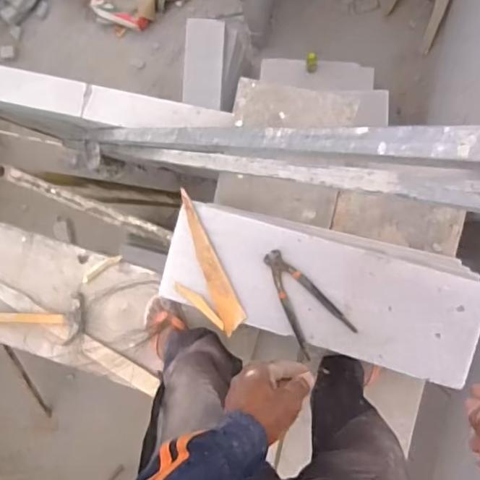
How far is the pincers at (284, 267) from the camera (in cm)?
95.7
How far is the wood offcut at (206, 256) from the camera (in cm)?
98.4
